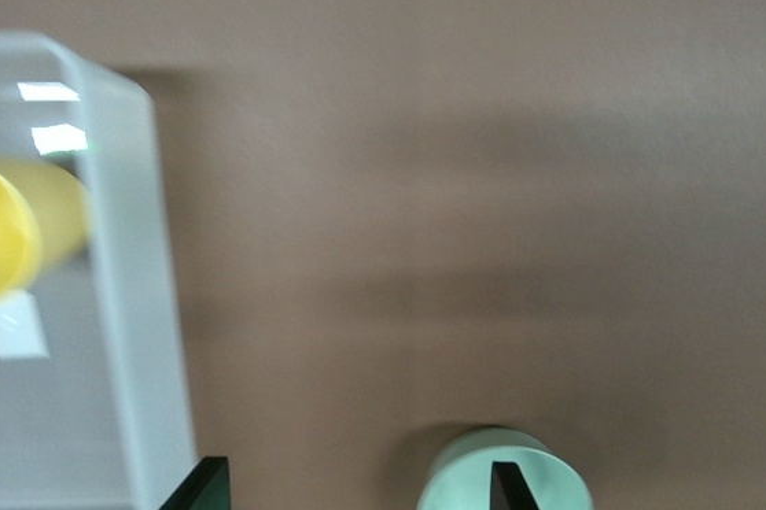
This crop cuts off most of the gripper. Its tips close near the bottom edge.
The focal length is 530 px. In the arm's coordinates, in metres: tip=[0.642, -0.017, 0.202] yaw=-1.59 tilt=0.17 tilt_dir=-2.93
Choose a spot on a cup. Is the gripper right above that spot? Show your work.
Cup: at (37, 215)
Spot straight below the gripper: (366, 312)
Gap right in the picture ~ -0.162 m
Gap up in the picture ~ 0.078 m
Picture right, in the arm's axes = (cos(yaw), sin(yaw)) = (cos(-1.59), sin(-1.59)) = (-0.019, -1.000)
Picture up, in the arm's axes = (-sin(yaw), cos(yaw)) = (1.000, -0.019)
Move = gap right * picture right + gap up * picture up = -0.162 * (-0.019, -1.000) + 0.078 * (1.000, -0.019) = (0.081, 0.161) m
Target = tip + move = (0.642, -0.017) + (0.081, 0.161) = (0.723, 0.144) m
Distance to move = sqrt(0.081**2 + 0.161**2) = 0.180 m
Lined up (within 0.02 m)? 0.180 >= 0.02, so no
